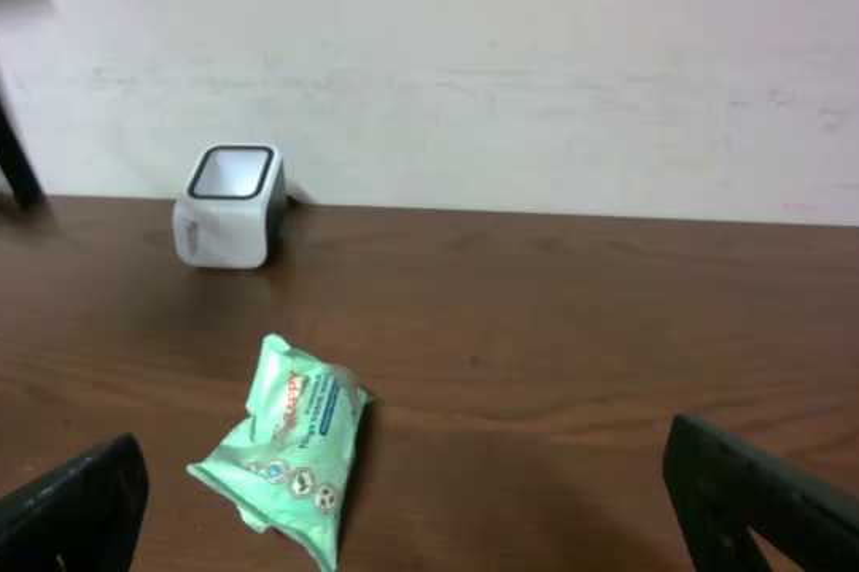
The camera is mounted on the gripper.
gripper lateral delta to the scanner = Left 14.9 centimeters.
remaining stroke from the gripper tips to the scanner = 37.3 centimeters.
